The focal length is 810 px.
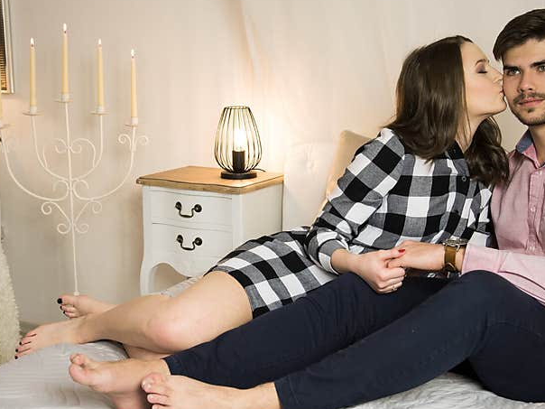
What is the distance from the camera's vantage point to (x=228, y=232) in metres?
2.46

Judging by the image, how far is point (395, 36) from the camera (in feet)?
7.19

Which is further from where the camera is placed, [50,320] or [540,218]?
[50,320]

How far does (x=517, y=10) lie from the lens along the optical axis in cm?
207

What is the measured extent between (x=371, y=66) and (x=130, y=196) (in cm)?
115

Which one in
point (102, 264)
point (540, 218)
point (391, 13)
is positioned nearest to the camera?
point (540, 218)

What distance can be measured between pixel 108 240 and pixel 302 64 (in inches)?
44.8

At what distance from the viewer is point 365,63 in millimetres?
2285

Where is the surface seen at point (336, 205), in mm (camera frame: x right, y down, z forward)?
(142, 2, 1806)

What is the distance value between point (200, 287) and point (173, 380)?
0.35 meters

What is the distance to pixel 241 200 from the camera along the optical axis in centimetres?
240

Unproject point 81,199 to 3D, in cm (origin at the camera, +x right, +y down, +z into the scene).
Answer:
(-74, -2, 315)

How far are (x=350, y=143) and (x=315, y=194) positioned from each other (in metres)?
0.28

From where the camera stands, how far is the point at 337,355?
135 cm

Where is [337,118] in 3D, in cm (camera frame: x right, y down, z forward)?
(19, -25, 241)

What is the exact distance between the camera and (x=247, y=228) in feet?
8.02

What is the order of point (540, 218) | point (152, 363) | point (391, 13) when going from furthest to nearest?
point (391, 13), point (540, 218), point (152, 363)

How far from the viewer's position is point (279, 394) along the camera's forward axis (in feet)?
4.35

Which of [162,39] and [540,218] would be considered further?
[162,39]

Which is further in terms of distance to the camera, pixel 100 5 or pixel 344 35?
pixel 100 5

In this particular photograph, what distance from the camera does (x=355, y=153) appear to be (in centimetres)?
201

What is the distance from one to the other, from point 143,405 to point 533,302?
69 cm

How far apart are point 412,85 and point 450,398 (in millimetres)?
753
